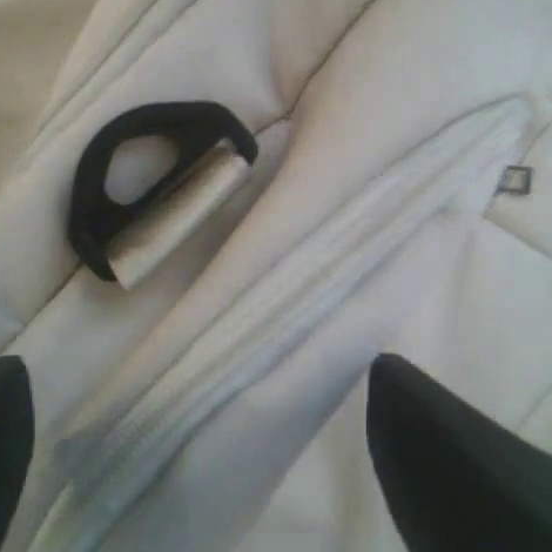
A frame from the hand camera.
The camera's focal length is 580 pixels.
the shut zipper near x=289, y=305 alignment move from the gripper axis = right by 0.02 metres, up by 0.02 metres
